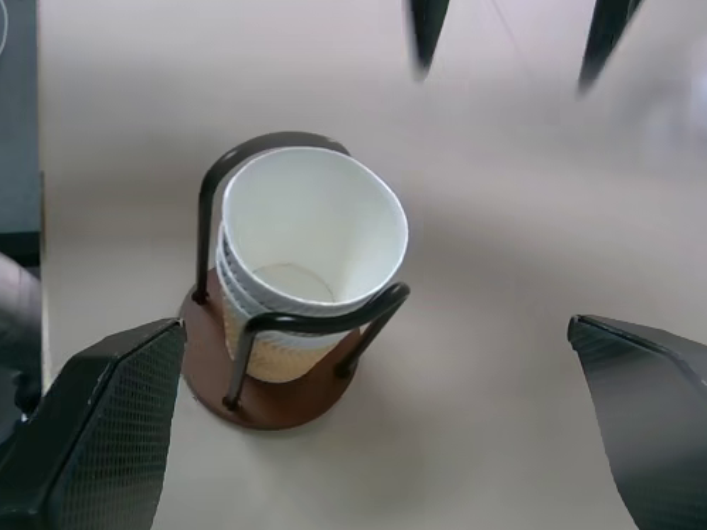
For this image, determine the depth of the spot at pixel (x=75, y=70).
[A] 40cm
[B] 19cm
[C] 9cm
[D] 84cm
[A] 40cm
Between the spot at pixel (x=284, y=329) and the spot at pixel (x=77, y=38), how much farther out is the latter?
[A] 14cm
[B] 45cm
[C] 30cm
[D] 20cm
[D] 20cm
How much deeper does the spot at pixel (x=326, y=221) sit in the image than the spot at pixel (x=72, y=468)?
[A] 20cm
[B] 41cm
[A] 20cm
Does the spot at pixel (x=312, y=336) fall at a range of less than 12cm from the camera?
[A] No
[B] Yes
[A] No
